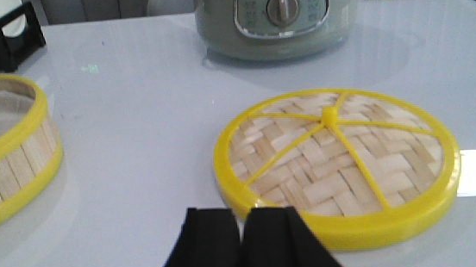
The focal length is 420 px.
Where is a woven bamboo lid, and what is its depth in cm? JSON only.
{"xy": [366, 165], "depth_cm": 34.4}
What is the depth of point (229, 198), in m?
0.36
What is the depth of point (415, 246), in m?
0.31
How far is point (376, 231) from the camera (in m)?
0.31
